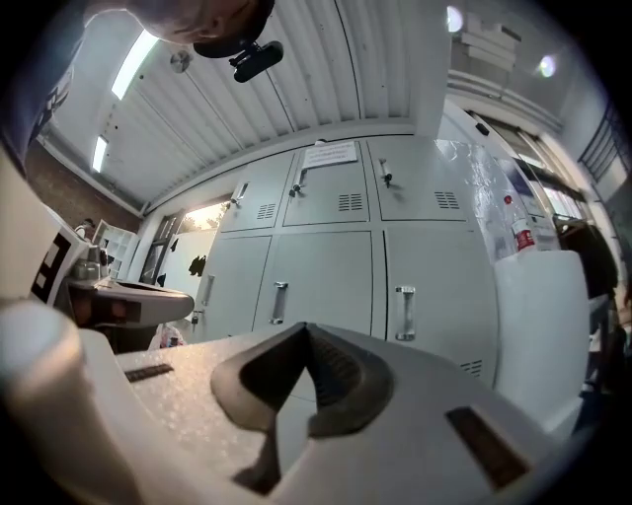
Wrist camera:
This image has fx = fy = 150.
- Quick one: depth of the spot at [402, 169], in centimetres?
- 41 centimetres.
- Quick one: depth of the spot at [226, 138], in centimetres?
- 147 centimetres.
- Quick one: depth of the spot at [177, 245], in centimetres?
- 208 centimetres.
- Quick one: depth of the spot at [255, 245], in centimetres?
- 47 centimetres.
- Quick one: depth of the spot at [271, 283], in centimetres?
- 39 centimetres.
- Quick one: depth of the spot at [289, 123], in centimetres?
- 132 centimetres.
